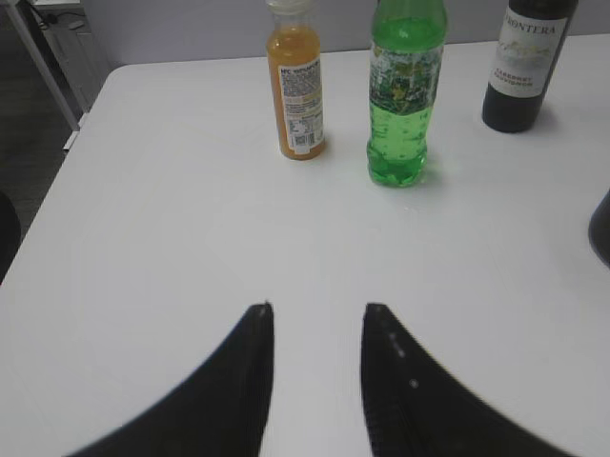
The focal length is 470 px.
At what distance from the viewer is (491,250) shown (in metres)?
0.413

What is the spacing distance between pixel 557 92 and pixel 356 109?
0.239m

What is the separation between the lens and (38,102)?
1873 millimetres

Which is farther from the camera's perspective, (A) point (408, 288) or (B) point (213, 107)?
(B) point (213, 107)

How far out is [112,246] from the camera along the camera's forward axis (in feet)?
1.458

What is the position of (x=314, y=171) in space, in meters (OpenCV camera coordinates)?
(0.006, -0.046, 0.502)

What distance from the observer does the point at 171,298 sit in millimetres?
403

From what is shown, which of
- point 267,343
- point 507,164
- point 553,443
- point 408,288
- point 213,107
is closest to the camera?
point 267,343

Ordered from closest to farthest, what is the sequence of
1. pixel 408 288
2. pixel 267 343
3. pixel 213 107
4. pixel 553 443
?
pixel 267 343
pixel 553 443
pixel 408 288
pixel 213 107

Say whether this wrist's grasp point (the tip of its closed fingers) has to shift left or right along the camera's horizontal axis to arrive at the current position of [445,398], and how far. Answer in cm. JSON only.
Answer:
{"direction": "right", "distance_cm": 2.0}

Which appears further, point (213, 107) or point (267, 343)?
point (213, 107)

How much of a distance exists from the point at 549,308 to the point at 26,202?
156.9 centimetres

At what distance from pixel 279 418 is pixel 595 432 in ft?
0.687

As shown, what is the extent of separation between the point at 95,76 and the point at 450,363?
1.395m

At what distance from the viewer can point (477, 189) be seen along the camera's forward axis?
463mm

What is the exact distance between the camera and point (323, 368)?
0.353 metres

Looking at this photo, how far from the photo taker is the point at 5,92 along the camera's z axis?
1931mm

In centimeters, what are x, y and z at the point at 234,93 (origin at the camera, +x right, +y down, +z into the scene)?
(-9.6, -15.9, 61.4)

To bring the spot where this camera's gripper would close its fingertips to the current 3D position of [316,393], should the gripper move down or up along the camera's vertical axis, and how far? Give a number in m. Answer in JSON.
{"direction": "down", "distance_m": 0.097}

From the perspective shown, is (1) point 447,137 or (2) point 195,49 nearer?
(1) point 447,137

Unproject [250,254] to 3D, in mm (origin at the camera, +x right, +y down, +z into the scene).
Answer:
(-53, 37, 431)

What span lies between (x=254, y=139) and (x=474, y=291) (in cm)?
29.8

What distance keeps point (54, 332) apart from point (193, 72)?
40.0 centimetres

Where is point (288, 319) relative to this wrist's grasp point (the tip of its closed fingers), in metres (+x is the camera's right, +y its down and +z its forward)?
(-0.018, 0.053, 0.262)

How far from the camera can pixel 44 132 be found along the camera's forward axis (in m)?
1.737

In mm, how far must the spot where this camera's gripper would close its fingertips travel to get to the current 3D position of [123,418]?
279

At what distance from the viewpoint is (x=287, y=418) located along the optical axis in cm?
33.1
